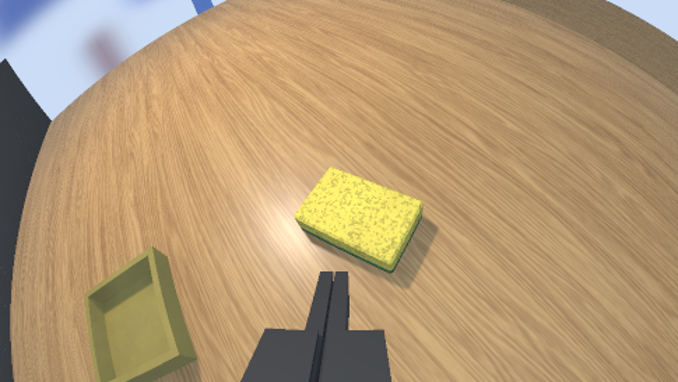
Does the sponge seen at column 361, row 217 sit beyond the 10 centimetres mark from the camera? Yes.
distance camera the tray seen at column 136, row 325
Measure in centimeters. I'd say 23.6 centimetres.
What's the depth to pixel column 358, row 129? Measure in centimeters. Its depth is about 33.3 centimetres.
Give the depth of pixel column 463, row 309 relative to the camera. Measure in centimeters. Pixel column 463, row 309 sits about 20.3 centimetres away.
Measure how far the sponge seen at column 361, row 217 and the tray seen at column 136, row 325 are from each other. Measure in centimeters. Estimated: 25.3 centimetres.
